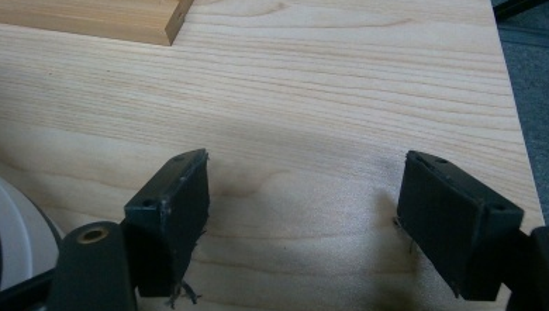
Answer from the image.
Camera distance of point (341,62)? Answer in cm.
14.1 centimeters
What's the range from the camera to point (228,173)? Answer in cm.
11.3 centimeters
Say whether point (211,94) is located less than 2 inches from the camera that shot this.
no
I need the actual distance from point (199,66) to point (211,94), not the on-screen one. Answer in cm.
1.8 centimeters
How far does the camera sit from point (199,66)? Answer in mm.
139 millimeters
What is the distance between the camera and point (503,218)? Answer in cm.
6.1 centimeters
